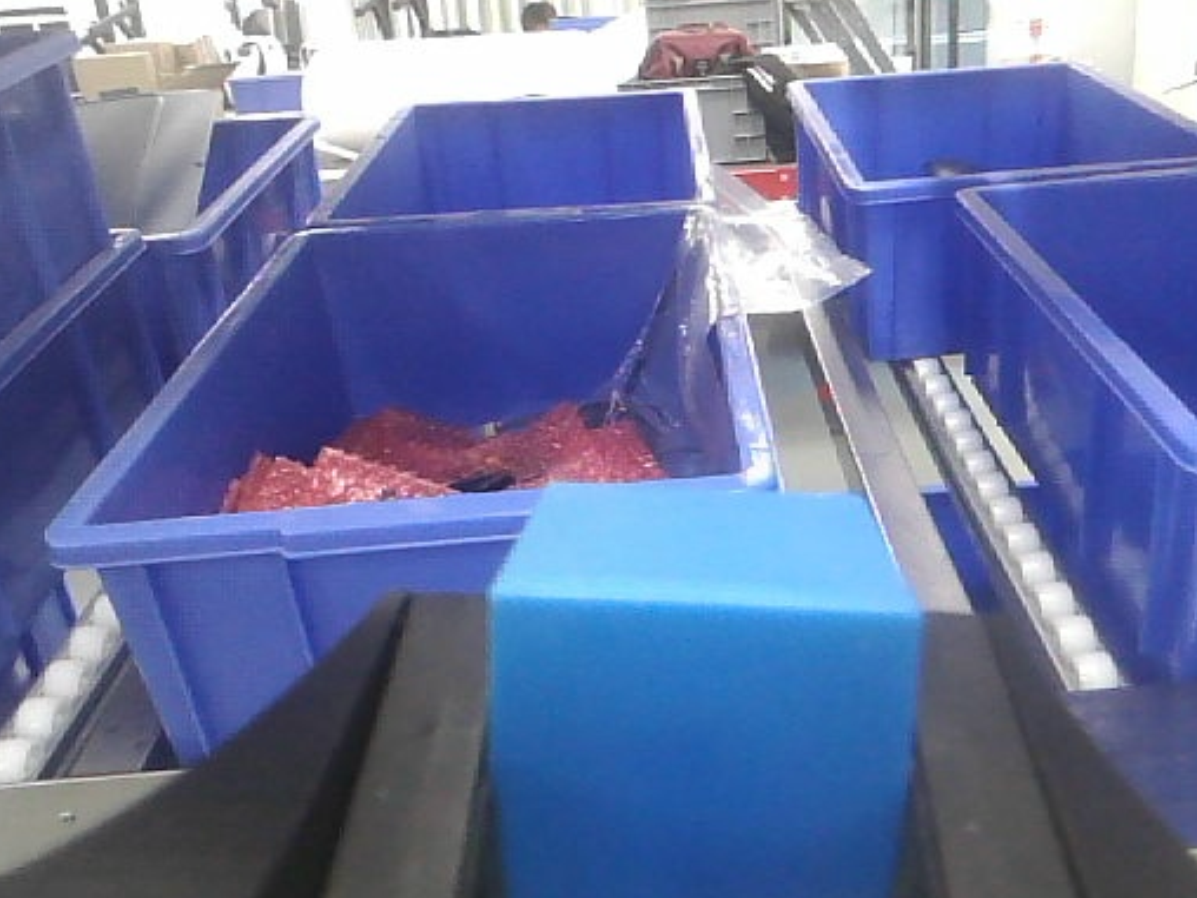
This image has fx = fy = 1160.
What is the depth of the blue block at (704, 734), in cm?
9.2
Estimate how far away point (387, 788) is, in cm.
8.8
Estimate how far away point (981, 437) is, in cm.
91.6
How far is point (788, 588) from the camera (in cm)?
8.8
